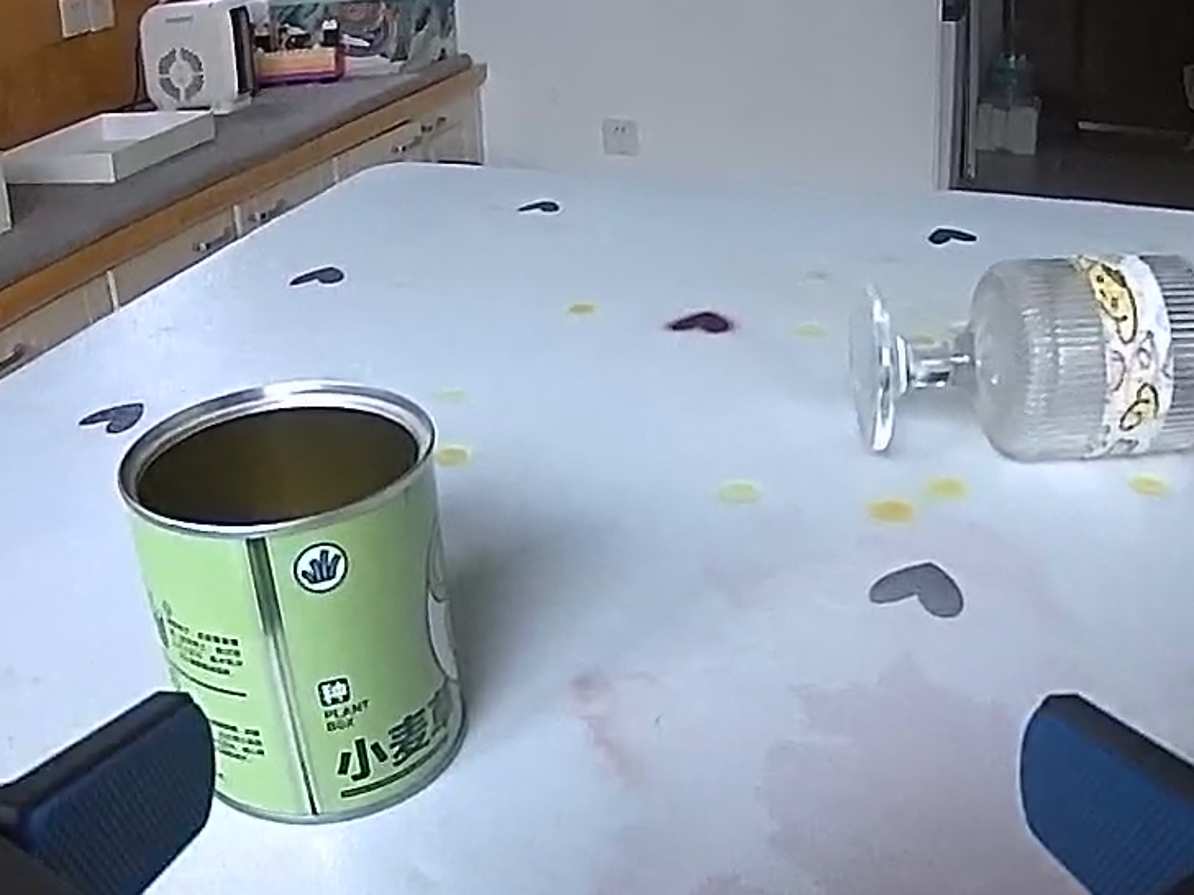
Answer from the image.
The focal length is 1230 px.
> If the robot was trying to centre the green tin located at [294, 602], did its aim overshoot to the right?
Yes
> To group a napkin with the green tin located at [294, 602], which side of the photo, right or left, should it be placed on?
Left
